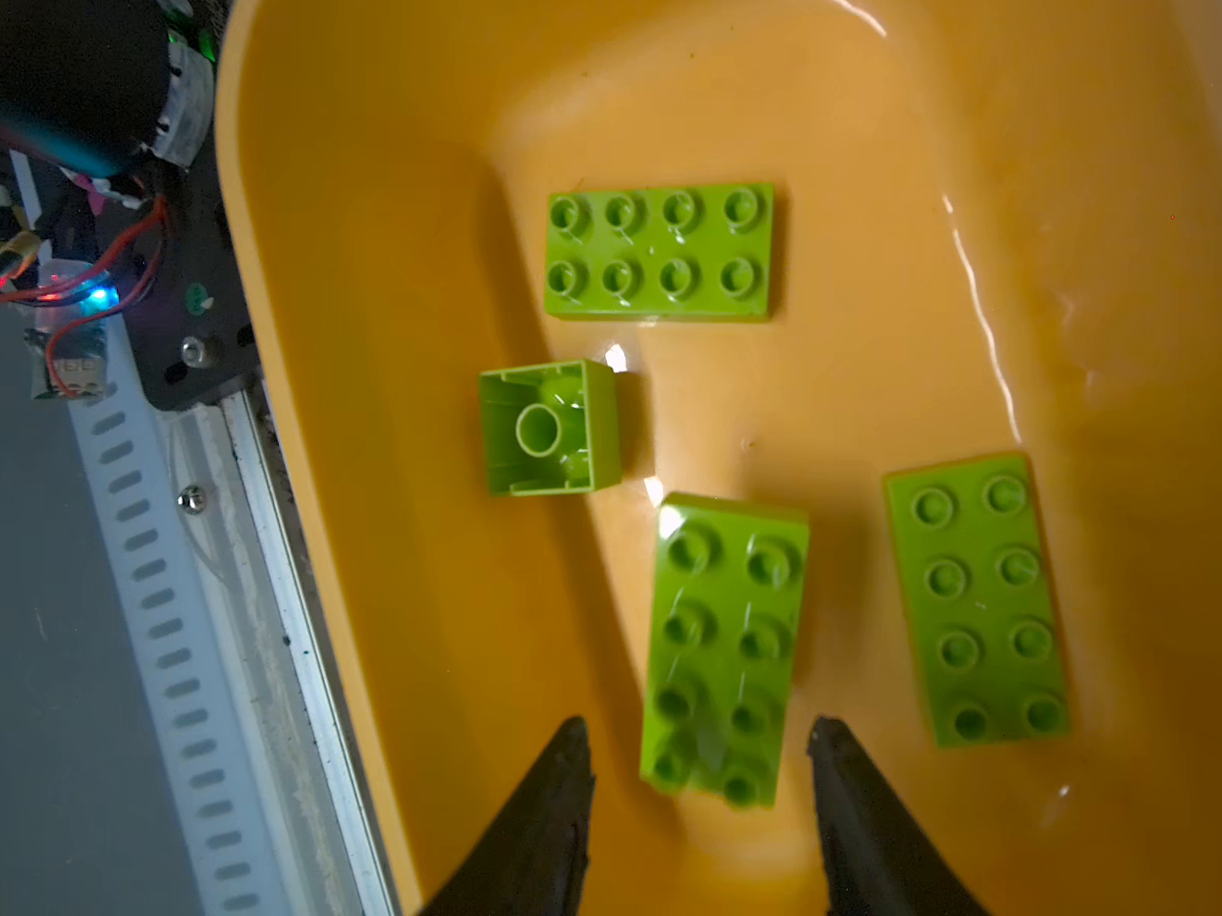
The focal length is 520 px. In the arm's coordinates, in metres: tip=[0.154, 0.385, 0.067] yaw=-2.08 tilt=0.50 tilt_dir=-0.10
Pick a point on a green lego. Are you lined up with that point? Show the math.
Green lego: at (729, 548)
Going straight down, the gripper lands at: (710, 689)
Gap right in the picture ≈ 0.004 m
Gap up in the picture ≈ 0.030 m
Picture right, in the arm's axes = (cos(yaw), sin(yaw)) = (cos(-2.08), sin(-2.08)) = (-0.487, -0.873)
Picture up, in the arm's axes = (-sin(yaw), cos(yaw)) = (0.873, -0.487)
Move = gap right * picture right + gap up * picture up = 0.004 * (-0.487, -0.873) + 0.030 * (0.873, -0.487) = (0.024, -0.018) m
Target = tip + move = (0.154, 0.385) + (0.024, -0.018) = (0.178, 0.367) m
Distance to move = sqrt(0.024^2 + (-0.018)^2) = 0.030 m
Lined up (within 0.02 m)? 0.030 >= 0.02, so no
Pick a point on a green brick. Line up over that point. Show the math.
Green brick: at (667, 253)
Going straight down, the gripper lands at: (710, 689)
Gap right in the picture ≈ -0.017 m
Gap up in the picture ≈ 0.100 m
Picture right, in the arm's axes = (cos(yaw), sin(yaw)) = (cos(-2.08), sin(-2.08)) = (-0.487, -0.873)
Picture up, in the arm's axes = (-sin(yaw), cos(yaw)) = (0.873, -0.487)
Move = gap right * picture right + gap up * picture up = -0.017 * (-0.487, -0.873) + 0.100 * (0.873, -0.487) = (0.096, -0.034) m
Target = tip + move = (0.154, 0.385) + (0.096, -0.034) = (0.250, 0.351) m
Distance to move = sqrt(0.096^2 + (-0.034)^2) = 0.102 m
Lined up to begin with (within 0.02 m)? 0.102 >= 0.02, so no
